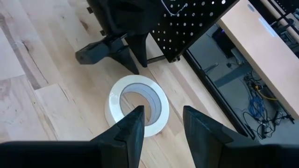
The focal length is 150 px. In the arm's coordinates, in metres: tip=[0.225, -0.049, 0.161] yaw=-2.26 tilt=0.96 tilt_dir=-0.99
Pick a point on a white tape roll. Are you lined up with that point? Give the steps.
White tape roll: at (112, 103)
Going straight down, the gripper lands at: (114, 145)
Error right in the picture: about -0.019 m
Error up in the picture: about 0.057 m
Picture right, in the arm's axes = (cos(yaw), sin(yaw)) = (cos(-2.26), sin(-2.26)) = (-0.636, -0.772)
Picture up, in the arm's axes = (-sin(yaw), cos(yaw)) = (0.772, -0.636)
Move = error right * picture right + error up * picture up = -0.019 * (-0.636, -0.772) + 0.057 * (0.772, -0.636) = (0.056, -0.022) m
New position = tip + move = (0.225, -0.049) + (0.056, -0.022) = (0.281, -0.071) m
Length of the move = sqrt(0.056^2 + (-0.022)^2) = 0.060 m
Lined up (within 0.02 m)? 0.060 >= 0.02, so no
